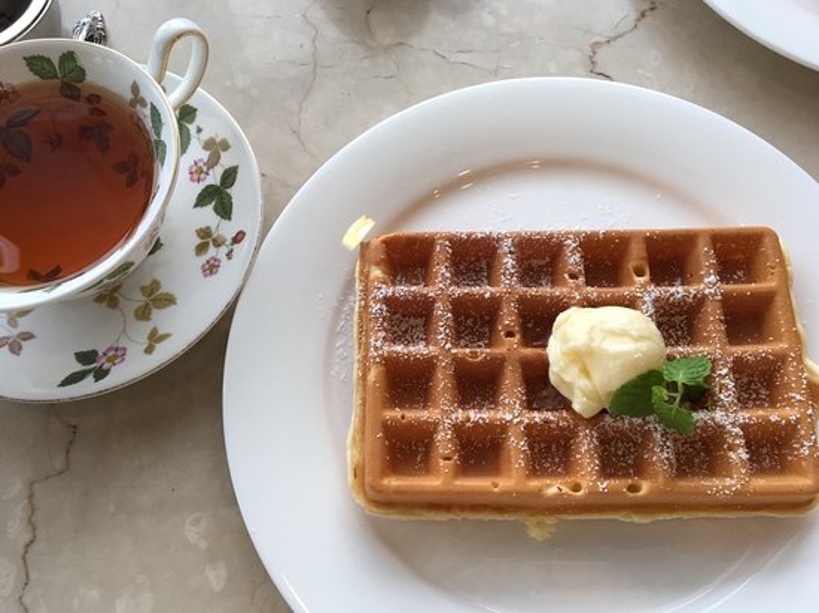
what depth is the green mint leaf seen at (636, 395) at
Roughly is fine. About 51 cm.
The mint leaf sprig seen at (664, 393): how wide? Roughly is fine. About 3 cm.
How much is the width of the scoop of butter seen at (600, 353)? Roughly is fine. About 5 cm.
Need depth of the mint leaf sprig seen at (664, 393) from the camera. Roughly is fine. About 51 cm.
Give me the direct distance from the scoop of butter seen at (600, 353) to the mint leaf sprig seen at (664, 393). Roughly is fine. About 3 cm.
